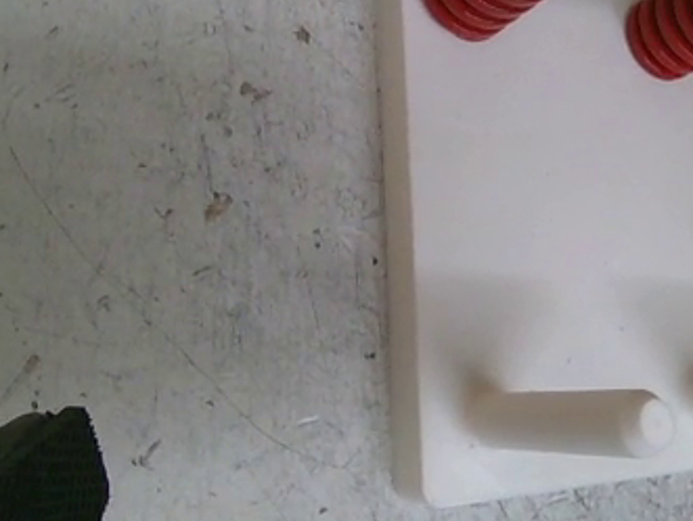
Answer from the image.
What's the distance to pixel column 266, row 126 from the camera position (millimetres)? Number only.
215
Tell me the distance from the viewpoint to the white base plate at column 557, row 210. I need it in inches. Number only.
9.2
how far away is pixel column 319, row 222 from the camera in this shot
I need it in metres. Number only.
0.217
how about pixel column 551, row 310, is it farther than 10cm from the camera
yes
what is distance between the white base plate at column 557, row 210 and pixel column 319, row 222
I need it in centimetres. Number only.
7.1
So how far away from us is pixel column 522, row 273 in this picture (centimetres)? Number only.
22.5
